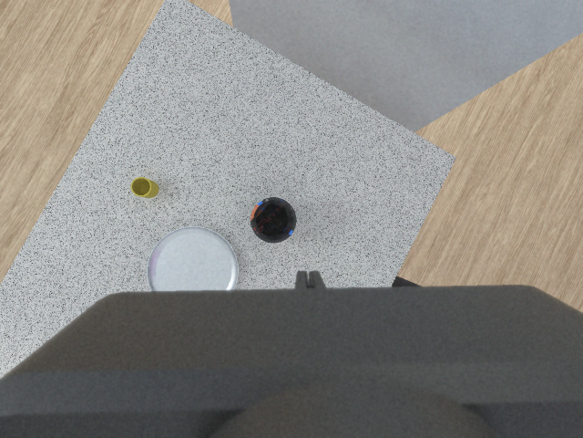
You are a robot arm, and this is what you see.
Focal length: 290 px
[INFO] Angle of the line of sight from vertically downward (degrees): 5
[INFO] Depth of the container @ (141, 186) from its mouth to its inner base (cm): 3.5
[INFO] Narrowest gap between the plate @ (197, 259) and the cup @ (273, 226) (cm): 5.8
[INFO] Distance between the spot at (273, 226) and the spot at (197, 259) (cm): 16.6
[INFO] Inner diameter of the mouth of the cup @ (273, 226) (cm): 6.8
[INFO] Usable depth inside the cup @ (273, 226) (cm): 11.2
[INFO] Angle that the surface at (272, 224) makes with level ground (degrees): 0
